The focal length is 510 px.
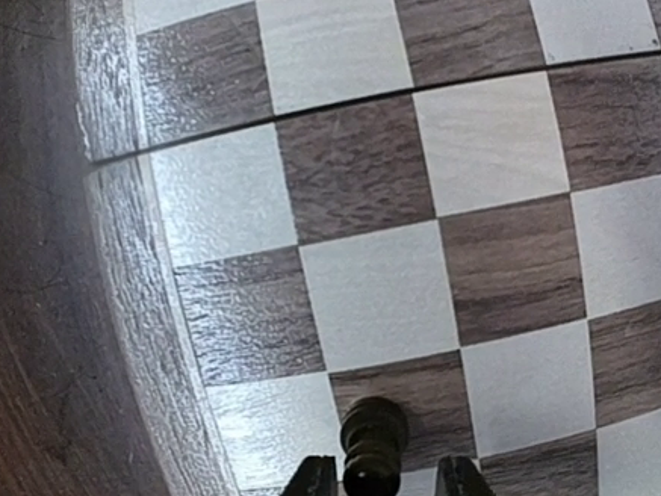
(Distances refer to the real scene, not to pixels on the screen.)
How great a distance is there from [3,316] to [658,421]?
0.20 meters

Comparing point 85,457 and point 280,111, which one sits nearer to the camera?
point 280,111

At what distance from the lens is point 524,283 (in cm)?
10.8

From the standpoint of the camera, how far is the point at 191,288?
117mm

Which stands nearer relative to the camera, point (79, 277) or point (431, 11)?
point (431, 11)

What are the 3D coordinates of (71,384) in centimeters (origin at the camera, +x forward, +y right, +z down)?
(15.3, -8.7, 4.6)

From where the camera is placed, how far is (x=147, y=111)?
11.3 cm

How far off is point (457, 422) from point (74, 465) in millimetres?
134

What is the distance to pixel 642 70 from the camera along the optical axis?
98 millimetres

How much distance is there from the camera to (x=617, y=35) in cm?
9.8

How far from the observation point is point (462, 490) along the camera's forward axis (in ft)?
0.26

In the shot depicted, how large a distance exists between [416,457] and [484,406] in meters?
0.02

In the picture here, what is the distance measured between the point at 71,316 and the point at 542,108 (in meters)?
0.15

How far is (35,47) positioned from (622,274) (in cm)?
18.4

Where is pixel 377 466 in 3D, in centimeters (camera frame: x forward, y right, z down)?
(9.2, 0.8, 4.2)

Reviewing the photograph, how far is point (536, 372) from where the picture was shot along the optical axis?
0.11m

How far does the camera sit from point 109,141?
0.12 m

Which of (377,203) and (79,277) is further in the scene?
(79,277)

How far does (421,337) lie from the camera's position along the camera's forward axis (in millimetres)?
112

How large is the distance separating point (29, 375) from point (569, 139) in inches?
7.10

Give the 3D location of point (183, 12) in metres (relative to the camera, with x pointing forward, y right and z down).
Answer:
(0.109, -0.036, -0.055)
